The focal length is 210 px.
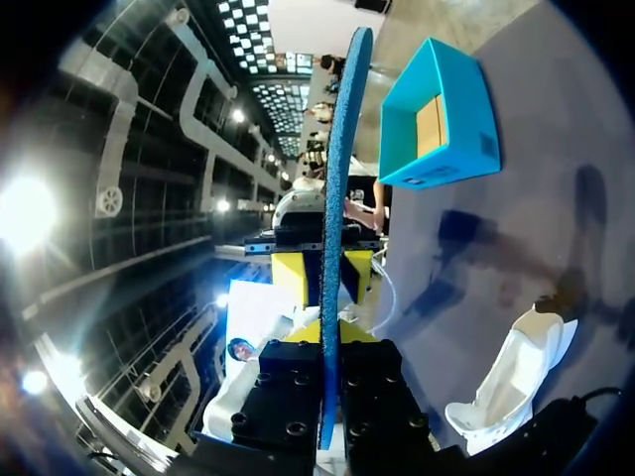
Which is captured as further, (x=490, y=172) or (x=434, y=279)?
(x=434, y=279)

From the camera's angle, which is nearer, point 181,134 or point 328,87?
point 181,134

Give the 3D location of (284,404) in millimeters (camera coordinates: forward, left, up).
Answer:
(55, 16, -56)

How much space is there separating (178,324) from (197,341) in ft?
3.54

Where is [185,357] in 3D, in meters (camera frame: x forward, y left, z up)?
(4.643, 4.613, -3.581)

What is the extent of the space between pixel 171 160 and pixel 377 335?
6.03 metres

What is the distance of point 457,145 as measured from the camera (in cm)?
26.4

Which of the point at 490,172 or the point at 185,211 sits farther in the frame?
the point at 185,211

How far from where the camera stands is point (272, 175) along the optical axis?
7376 mm

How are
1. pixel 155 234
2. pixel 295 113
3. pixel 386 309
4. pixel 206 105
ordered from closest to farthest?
pixel 386 309 < pixel 155 234 < pixel 206 105 < pixel 295 113

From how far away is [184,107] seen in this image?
12.142ft

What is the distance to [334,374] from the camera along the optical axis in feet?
0.26

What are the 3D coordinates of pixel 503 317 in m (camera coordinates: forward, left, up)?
(0.258, -0.304, -0.131)

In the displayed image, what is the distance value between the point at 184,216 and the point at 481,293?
21.320ft

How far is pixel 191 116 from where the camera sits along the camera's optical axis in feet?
13.46

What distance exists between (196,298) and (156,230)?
258.8 centimetres

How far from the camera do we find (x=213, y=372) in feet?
18.96

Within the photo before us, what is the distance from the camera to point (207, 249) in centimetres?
592.1

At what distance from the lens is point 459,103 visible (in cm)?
25.6

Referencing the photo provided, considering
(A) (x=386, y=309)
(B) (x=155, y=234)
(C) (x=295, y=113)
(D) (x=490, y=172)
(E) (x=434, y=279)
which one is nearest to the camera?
(D) (x=490, y=172)

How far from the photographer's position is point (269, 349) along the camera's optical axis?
0.08 metres

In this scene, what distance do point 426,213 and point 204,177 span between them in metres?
6.70

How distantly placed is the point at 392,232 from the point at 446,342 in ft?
1.71
